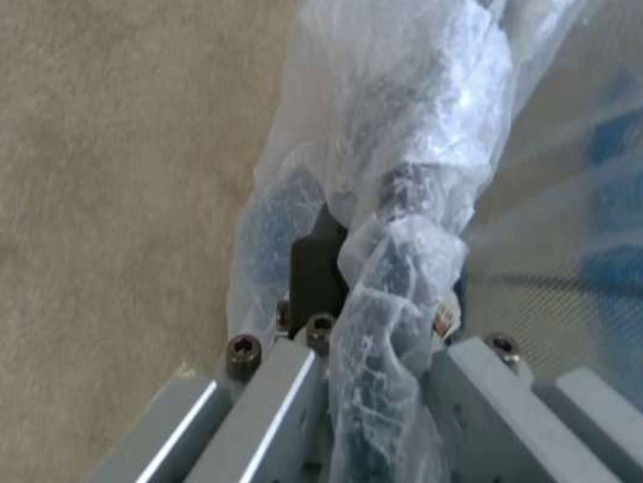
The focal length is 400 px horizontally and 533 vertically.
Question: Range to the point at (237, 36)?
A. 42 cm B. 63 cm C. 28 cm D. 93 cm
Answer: A.

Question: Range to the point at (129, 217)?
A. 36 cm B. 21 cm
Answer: A.

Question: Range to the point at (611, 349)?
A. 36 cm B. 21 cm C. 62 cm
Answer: B.

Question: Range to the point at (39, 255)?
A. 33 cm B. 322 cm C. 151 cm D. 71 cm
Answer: A.

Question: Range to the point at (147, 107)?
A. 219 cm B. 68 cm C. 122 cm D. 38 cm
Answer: D.

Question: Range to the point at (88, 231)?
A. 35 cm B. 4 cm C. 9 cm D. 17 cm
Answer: A.

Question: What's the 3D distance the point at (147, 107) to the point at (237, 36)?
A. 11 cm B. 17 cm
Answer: A.

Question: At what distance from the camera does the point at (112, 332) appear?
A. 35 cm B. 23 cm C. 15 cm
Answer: A.

